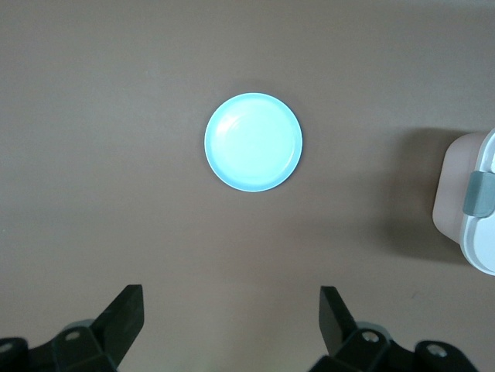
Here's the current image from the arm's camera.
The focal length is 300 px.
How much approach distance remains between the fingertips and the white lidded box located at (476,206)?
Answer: around 26.6 centimetres
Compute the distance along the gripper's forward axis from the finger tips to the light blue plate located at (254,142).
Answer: around 42.7 centimetres
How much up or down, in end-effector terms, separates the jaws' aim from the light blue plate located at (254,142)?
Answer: 11.6 centimetres up
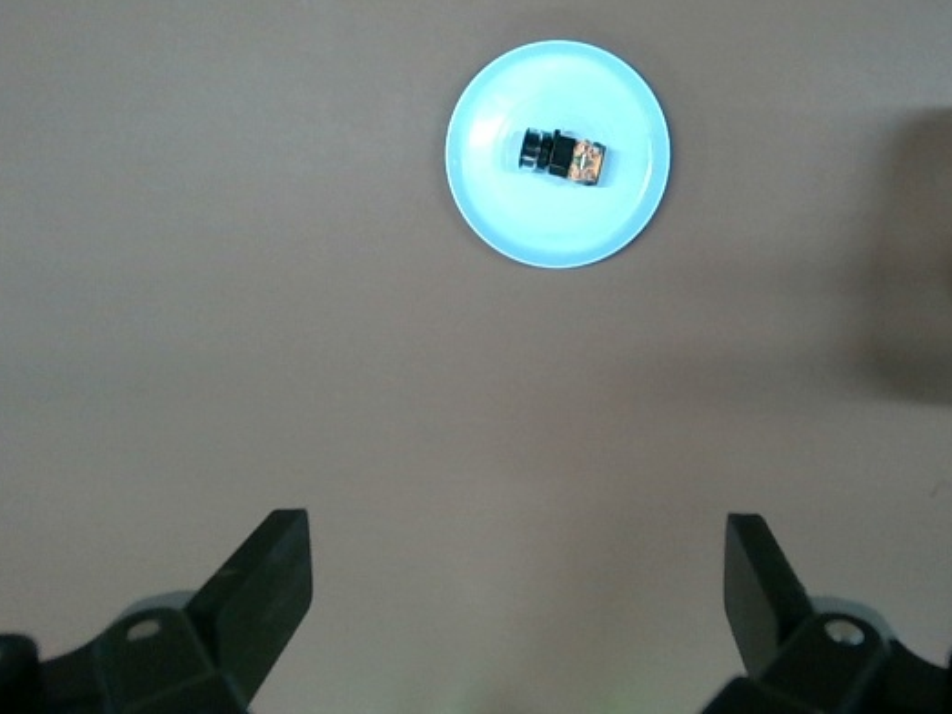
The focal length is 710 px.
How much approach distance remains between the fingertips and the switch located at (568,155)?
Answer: around 42.2 centimetres
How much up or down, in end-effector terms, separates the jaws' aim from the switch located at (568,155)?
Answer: 13.0 centimetres up
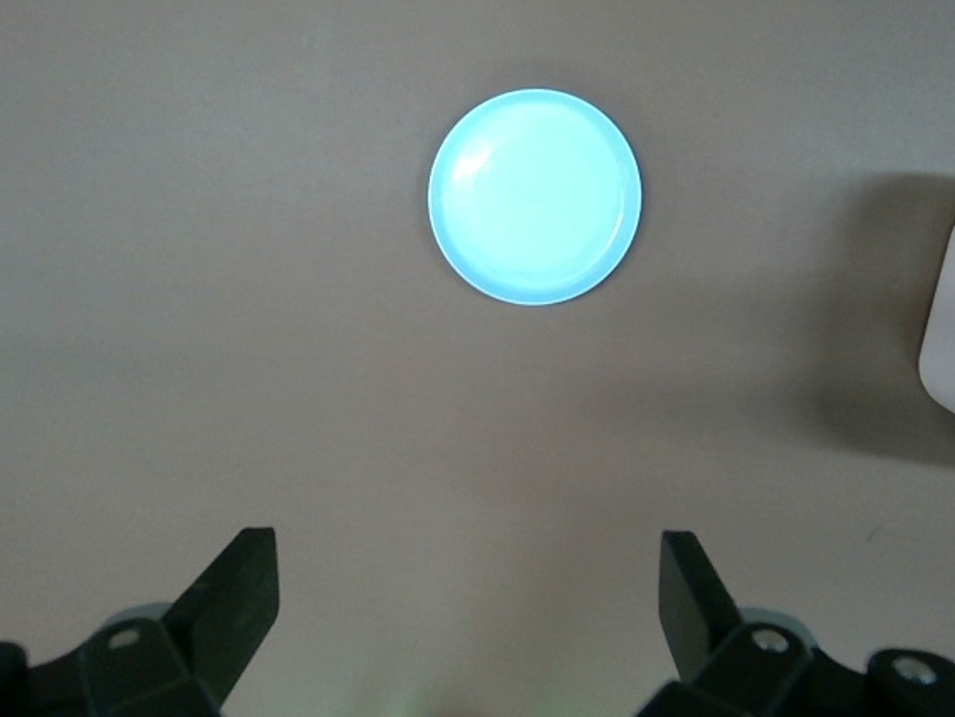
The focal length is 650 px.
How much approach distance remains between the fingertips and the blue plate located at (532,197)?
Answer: around 42.7 centimetres
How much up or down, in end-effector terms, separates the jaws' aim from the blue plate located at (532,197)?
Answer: 13.5 centimetres up
